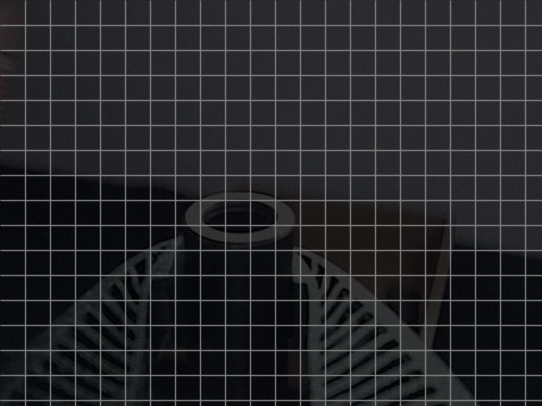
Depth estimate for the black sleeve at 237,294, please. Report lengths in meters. Around 0.122m.
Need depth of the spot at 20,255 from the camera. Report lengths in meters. Around 0.516m.
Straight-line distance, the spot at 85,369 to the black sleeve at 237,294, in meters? Around 0.032m.
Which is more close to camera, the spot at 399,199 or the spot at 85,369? The spot at 85,369.
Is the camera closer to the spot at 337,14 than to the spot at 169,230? Yes.
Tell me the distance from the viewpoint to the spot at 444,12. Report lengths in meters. Around 0.444m.
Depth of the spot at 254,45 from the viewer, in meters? Around 0.506m.
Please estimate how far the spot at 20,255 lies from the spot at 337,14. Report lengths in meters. Around 0.299m.
